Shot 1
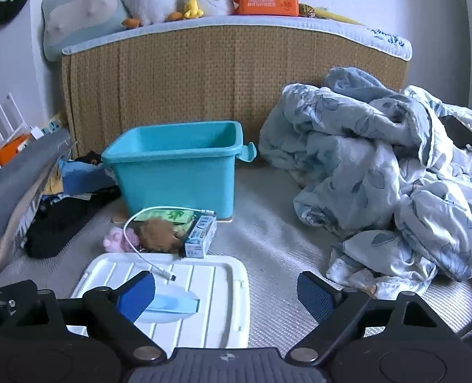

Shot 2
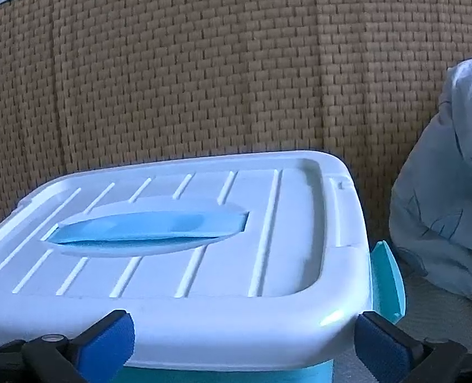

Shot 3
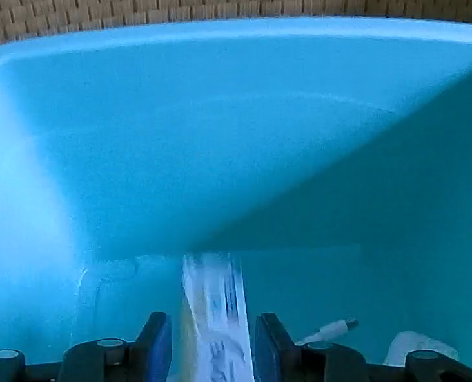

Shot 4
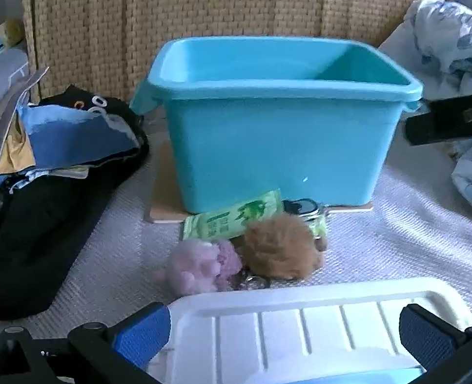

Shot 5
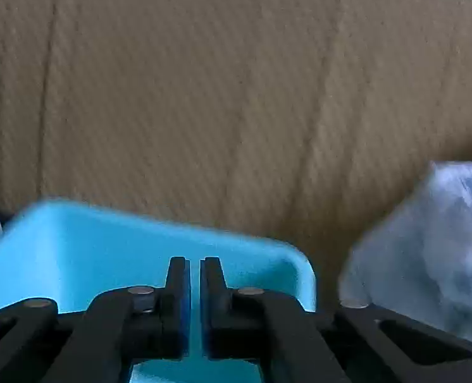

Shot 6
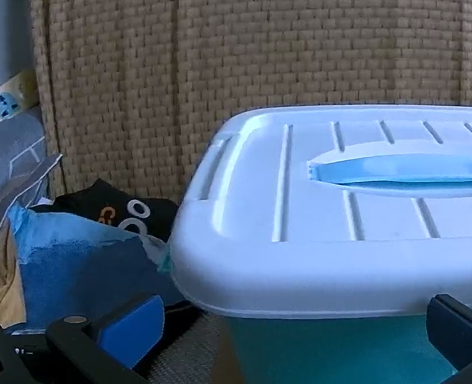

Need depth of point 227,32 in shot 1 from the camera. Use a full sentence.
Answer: Point 227,32 in shot 1 sits 64.7 centimeters from the camera.
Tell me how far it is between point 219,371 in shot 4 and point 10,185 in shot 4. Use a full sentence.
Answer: The Euclidean distance from point 219,371 in shot 4 to point 10,185 in shot 4 measures 30.3 centimeters.
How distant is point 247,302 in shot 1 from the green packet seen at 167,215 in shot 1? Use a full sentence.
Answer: The segment joining the green packet seen at 167,215 in shot 1 and point 247,302 in shot 1 has a length of 22.4 centimeters.
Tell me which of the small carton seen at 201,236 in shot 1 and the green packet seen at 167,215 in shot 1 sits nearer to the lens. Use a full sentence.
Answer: Of the small carton seen at 201,236 in shot 1 and the green packet seen at 167,215 in shot 1, the camera is closer to the small carton.
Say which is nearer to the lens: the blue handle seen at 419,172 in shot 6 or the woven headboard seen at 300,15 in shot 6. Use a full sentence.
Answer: Of the blue handle seen at 419,172 in shot 6 and the woven headboard seen at 300,15 in shot 6, the one in front from the camera's view is the blue handle.
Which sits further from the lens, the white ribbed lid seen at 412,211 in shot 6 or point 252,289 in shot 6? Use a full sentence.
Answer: Given point 252,289 in shot 6 and the white ribbed lid seen at 412,211 in shot 6, the farther one from the lens is the white ribbed lid seen at 412,211 in shot 6.
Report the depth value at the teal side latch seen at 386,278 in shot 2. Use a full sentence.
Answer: The teal side latch seen at 386,278 in shot 2 has a depth from the camera of 23.2 centimeters.
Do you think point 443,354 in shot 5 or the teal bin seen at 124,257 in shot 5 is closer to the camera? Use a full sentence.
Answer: The nearer to the camera, of point 443,354 in shot 5 and the teal bin seen at 124,257 in shot 5, is point 443,354 in shot 5.
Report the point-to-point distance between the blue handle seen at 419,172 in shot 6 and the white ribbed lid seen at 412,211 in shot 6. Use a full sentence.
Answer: The actual distance between the blue handle seen at 419,172 in shot 6 and the white ribbed lid seen at 412,211 in shot 6 is close to 3.7 centimeters.
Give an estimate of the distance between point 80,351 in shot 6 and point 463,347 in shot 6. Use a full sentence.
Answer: Point 80,351 in shot 6 and point 463,347 in shot 6 sit about 9.9 centimeters from each other.
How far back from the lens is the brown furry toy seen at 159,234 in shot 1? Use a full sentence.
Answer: The scene depth at the brown furry toy seen at 159,234 in shot 1 is 41.7 centimeters.
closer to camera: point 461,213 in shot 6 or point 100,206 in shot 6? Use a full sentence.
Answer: In the depth comparison of point 461,213 in shot 6 and point 100,206 in shot 6, the closer one is point 461,213 in shot 6.
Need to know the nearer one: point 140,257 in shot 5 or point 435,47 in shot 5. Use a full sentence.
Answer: Of the two, point 140,257 in shot 5 and point 435,47 in shot 5, the one nearest the camera is point 140,257 in shot 5.
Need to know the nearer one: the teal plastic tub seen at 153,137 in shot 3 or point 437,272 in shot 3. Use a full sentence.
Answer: Looking at the teal plastic tub seen at 153,137 in shot 3 and point 437,272 in shot 3, the camera sits closer to the teal plastic tub seen at 153,137 in shot 3.
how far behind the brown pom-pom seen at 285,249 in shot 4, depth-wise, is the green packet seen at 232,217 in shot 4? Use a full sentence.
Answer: Relative to the brown pom-pom seen at 285,249 in shot 4, the green packet seen at 232,217 in shot 4 is further back by 6.1 centimeters.
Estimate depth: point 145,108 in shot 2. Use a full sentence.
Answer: Relative to the camera, point 145,108 in shot 2 sits at a depth of 49.1 centimeters.
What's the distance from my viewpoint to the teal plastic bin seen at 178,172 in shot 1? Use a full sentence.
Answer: The camera's distance to the teal plastic bin seen at 178,172 in shot 1 comes out to 45.1 centimeters.
